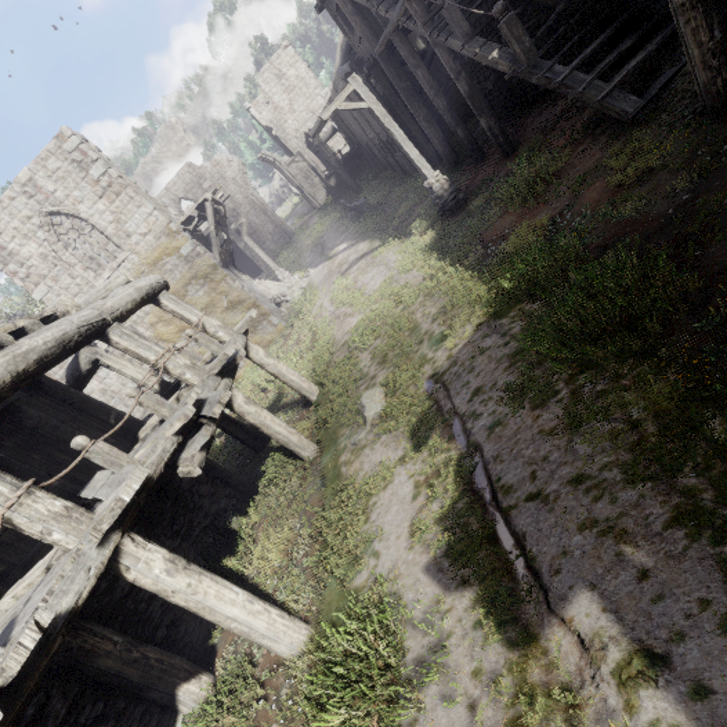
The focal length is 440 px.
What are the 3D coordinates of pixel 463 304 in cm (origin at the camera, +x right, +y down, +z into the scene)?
(195, -113, 853)

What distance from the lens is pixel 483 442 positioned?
5.32 meters

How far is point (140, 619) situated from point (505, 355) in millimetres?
6779

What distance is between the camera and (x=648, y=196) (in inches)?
251

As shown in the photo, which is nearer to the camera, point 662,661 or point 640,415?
point 662,661

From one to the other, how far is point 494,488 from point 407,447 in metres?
1.87

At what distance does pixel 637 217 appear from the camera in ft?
20.8

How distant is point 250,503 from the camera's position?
9446 millimetres

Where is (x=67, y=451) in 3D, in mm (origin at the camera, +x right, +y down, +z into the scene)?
(-6301, 1883, 9556)

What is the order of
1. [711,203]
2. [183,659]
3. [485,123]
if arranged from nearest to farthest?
[711,203] < [183,659] < [485,123]

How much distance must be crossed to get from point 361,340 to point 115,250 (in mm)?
18731

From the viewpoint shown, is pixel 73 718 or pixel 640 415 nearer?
pixel 640 415

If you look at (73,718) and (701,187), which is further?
(701,187)

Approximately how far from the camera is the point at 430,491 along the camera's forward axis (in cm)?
541

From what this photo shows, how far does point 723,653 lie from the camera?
7.94ft

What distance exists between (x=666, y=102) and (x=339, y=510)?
9.09 metres

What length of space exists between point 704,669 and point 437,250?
422 inches

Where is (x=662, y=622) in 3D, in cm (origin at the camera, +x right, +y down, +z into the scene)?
(191, 165, 274)

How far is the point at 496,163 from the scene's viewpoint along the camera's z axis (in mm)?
14147

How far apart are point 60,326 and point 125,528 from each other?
391 cm

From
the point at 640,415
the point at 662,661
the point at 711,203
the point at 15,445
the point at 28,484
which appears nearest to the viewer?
the point at 662,661

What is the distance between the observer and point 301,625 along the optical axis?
552cm

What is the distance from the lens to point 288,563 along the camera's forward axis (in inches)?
282
